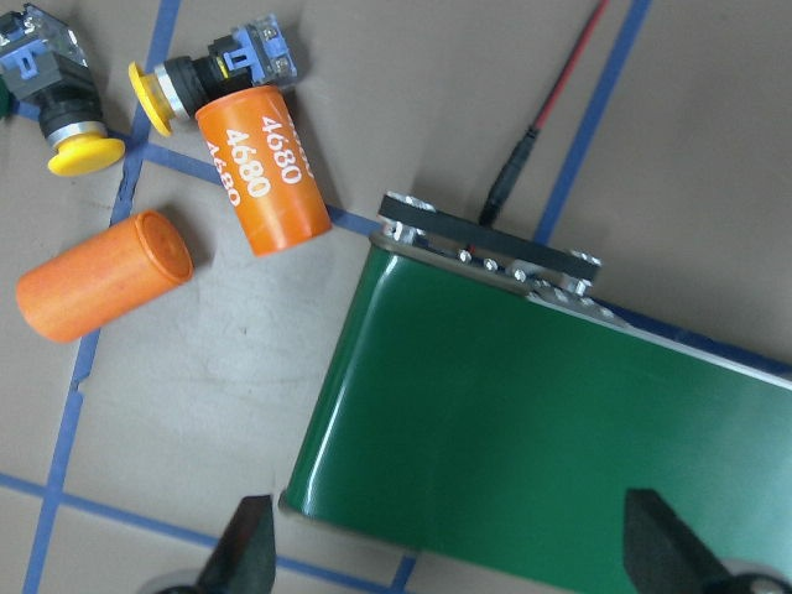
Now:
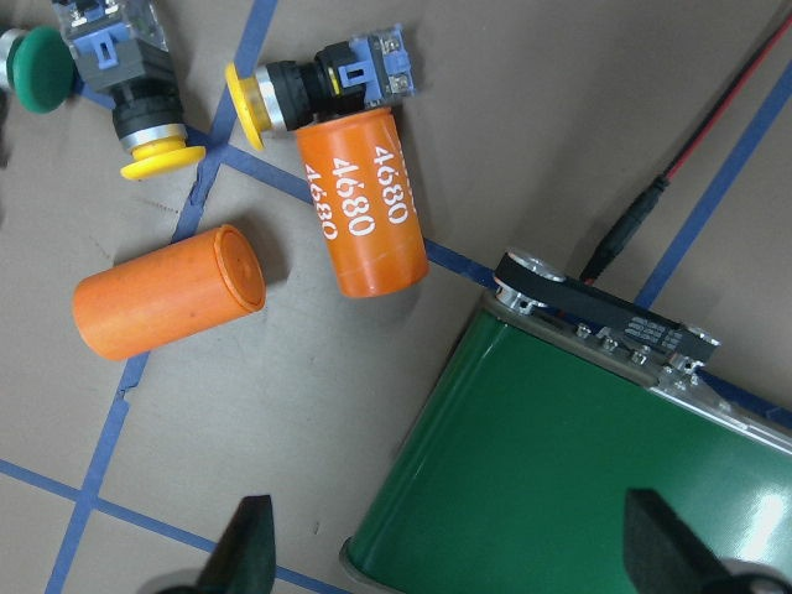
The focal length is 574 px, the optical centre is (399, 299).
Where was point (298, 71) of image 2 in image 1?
[191, 62]
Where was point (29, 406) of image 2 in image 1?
out of view
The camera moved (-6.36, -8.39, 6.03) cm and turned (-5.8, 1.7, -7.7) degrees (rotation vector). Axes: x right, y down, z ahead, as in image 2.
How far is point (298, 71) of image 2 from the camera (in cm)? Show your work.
In image 1: (191, 62)
Lens distortion: small
With the camera's turn undone = (191, 62) rotated by (5.8, -1.7, 7.7) degrees = (200, -41)
Parallax in y = -41 − 71 = -112 px
Pixels from centre = -41 − 299 = -340 px
Depth = (focal length × move down − pixels from centre × move ahead) ÷ parallax = (574 × (-8.39) − (-340) × 6.03) ÷ (-112) = (-4815.86 − (-2050.2)) ÷ (-112) = -2765.66 ÷ (-112) = 24.7 cm
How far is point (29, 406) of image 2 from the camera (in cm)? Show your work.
In image 1: out of view, so can't triangulate
Estimated depth ≈ 33.9 cm
